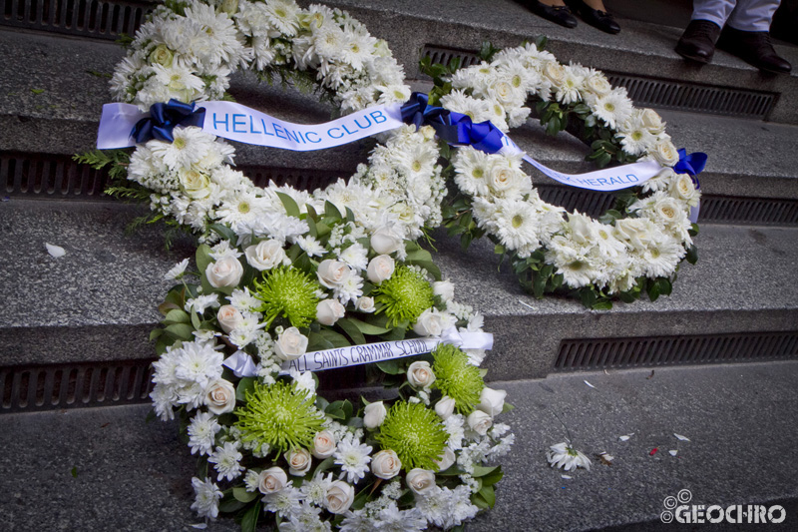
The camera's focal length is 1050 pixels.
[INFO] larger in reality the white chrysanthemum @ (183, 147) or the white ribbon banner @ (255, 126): the white ribbon banner
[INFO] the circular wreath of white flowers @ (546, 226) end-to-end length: 0.49 metres
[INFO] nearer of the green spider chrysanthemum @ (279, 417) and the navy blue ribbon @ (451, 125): the green spider chrysanthemum
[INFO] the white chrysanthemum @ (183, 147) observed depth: 1.36 metres
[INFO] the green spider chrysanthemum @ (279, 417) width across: 0.10 metres
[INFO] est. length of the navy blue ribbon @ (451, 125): 0.15 metres
